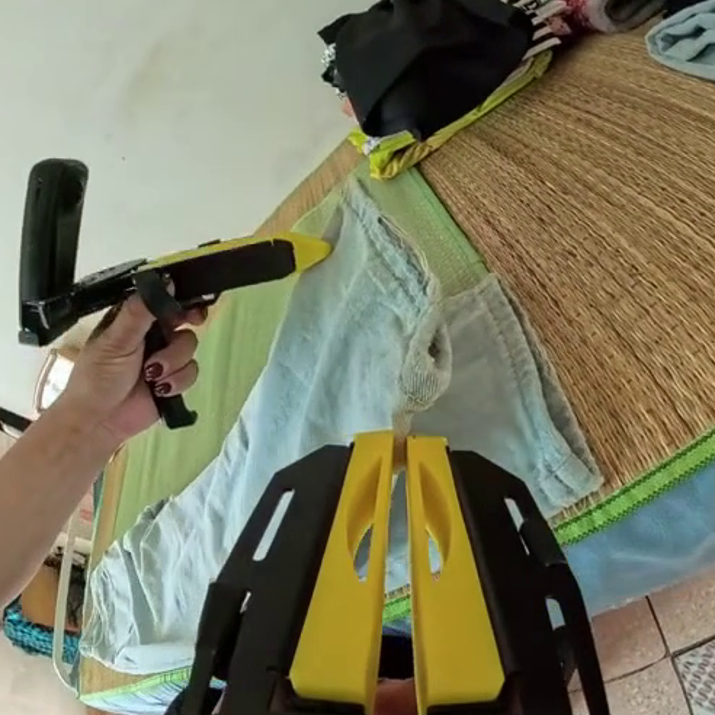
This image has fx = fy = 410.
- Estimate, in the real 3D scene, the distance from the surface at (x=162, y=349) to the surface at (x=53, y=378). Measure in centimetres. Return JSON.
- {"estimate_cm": 125.6}
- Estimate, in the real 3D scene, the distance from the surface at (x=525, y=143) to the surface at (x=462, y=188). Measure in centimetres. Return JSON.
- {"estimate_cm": 9.4}
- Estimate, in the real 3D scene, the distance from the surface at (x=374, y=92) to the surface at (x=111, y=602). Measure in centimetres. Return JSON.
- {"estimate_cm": 105.6}
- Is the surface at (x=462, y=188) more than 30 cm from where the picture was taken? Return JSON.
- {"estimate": true}
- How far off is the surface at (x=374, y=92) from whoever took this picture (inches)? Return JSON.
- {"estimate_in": 17.5}
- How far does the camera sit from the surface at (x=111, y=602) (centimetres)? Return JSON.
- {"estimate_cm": 71.8}
